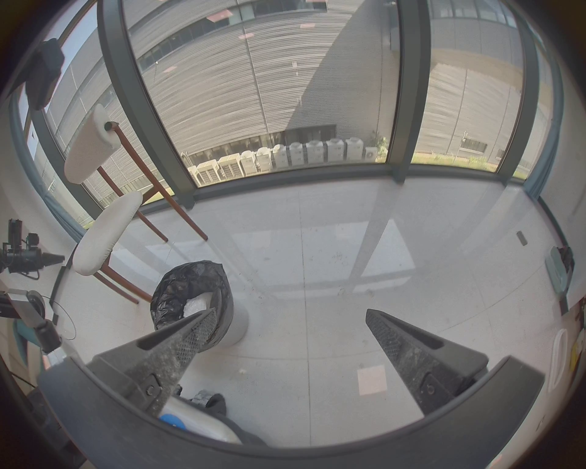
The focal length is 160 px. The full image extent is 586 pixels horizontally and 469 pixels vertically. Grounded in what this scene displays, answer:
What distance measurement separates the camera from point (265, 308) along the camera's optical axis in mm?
545

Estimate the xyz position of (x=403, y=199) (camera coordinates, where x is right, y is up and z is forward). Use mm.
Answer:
(598, 189, 731)

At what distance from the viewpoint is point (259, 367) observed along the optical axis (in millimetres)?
428

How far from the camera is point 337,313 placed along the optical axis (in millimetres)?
497

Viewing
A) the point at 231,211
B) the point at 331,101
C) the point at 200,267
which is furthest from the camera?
the point at 231,211

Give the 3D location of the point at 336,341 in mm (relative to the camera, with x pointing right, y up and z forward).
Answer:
(143, -346, 447)

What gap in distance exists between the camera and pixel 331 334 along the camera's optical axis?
0.462 metres

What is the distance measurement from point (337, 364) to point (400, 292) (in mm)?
331

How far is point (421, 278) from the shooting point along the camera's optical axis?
1.637ft

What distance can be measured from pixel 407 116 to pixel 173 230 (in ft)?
4.809

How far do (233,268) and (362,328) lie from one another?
21.76 inches

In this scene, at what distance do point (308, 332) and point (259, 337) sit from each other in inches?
6.66

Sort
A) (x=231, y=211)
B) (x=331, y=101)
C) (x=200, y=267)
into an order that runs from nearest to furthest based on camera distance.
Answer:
(x=200, y=267), (x=331, y=101), (x=231, y=211)

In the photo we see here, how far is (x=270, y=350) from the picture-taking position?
458mm

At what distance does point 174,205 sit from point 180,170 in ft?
1.397

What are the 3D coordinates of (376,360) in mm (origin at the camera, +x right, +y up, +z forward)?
(268, -399, 386)

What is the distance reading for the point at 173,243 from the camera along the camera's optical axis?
0.796 m

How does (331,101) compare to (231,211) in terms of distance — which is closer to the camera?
(331,101)

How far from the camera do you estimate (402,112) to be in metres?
0.578

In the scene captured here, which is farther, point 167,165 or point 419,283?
point 167,165

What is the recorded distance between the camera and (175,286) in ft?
1.324

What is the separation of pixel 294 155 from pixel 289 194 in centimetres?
23.1
